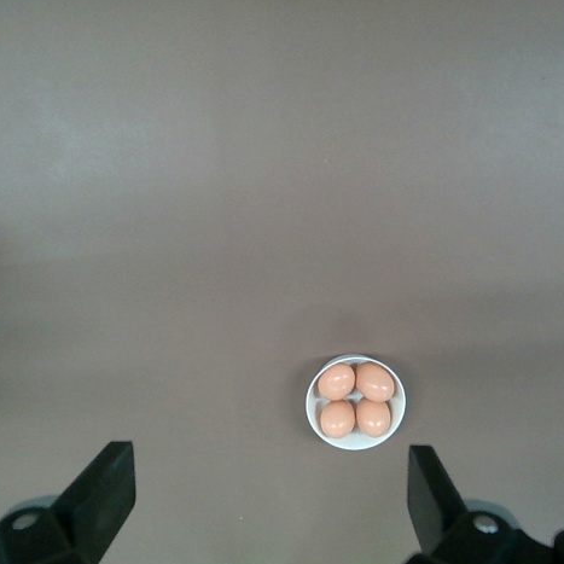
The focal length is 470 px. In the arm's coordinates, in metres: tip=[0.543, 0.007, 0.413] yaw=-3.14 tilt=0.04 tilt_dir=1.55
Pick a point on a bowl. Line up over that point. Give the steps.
Bowl: at (354, 402)
Spot straight below the gripper: (294, 279)
Gap right in the picture: about 0.072 m
Gap up in the picture: about -0.149 m
Picture right, in the arm's axes = (cos(yaw), sin(yaw)) = (cos(-3.14), sin(-3.14)) = (-1.000, -0.002)
Picture up, in the arm's axes = (-sin(yaw), cos(yaw)) = (0.002, -1.000)
Move = gap right * picture right + gap up * picture up = 0.072 * (-1.000, -0.002) + (-0.149) * (0.002, -1.000) = (-0.072, 0.149) m
Target = tip + move = (0.543, 0.007) + (-0.072, 0.149) = (0.471, 0.156) m
Distance to move = sqrt((-0.072)^2 + 0.149^2) = 0.165 m
Already lined up (within 0.02 m)? 0.165 >= 0.02, so no
